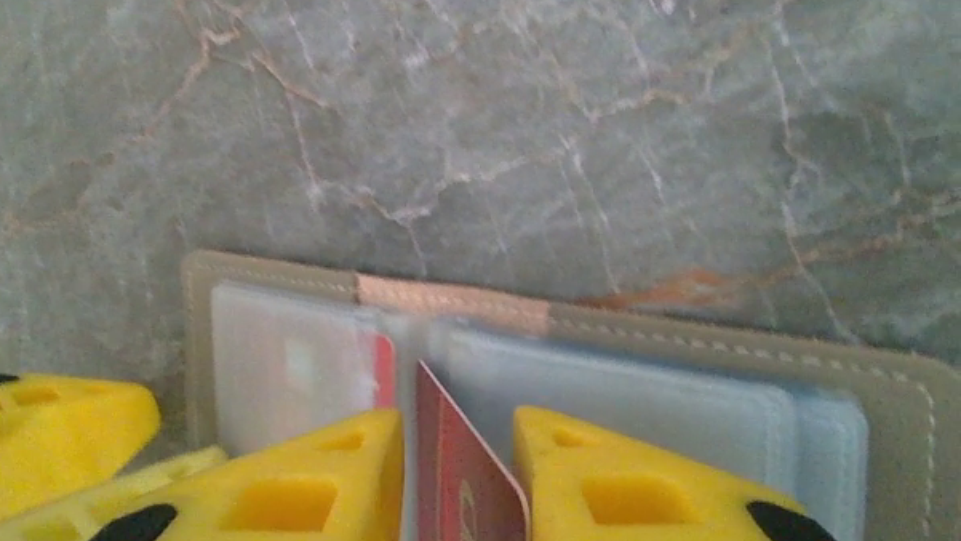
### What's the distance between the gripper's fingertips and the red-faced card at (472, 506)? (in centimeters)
1.1 cm

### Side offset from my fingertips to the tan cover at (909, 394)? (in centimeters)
6.3 cm right

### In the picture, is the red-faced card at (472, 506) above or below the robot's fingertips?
below

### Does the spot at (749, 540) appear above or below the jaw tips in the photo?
below

